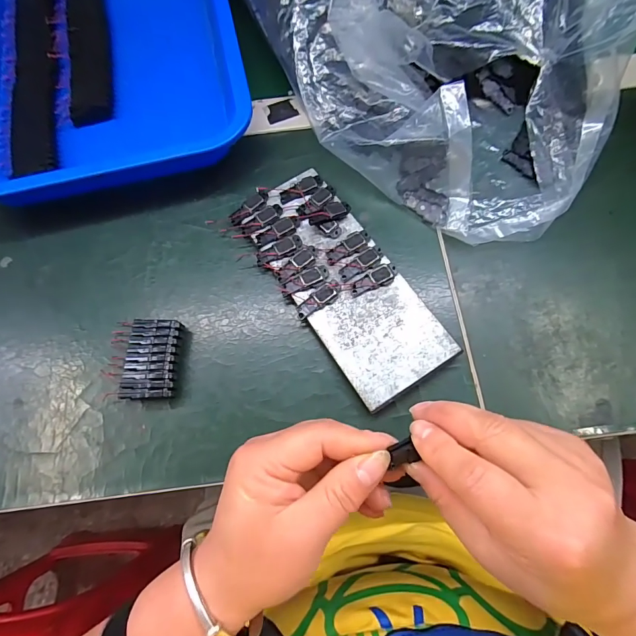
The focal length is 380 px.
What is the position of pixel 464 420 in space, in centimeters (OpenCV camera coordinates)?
(7.1, 4.9, 18.6)

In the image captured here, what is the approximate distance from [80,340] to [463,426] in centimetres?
27.6

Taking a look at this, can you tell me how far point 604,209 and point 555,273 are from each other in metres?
0.077

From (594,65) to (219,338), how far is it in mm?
352

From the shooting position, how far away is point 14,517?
3.226ft

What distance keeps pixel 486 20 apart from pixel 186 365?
377mm

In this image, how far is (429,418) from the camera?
0.655 ft

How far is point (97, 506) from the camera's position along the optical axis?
0.984m

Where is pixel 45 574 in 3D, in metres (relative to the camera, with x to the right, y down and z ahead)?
(-0.668, 0.629, 0.946)

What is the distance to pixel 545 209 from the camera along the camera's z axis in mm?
315

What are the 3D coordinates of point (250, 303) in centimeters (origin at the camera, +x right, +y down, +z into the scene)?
(-5.4, -1.2, 30.5)

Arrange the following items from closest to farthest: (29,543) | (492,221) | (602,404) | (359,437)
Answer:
(359,437)
(602,404)
(492,221)
(29,543)

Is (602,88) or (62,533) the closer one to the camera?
(602,88)

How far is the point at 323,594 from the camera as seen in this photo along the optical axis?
27.2cm

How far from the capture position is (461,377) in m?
0.280

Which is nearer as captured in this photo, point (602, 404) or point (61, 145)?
point (602, 404)

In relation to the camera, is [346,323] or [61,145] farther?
[61,145]

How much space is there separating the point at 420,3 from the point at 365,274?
245 mm

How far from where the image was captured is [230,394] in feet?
0.925

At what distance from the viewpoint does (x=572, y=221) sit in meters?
0.313

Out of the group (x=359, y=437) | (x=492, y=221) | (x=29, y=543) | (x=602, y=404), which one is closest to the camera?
(x=359, y=437)

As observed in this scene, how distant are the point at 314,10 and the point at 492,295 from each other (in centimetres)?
27.4

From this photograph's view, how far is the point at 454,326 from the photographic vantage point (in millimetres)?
293
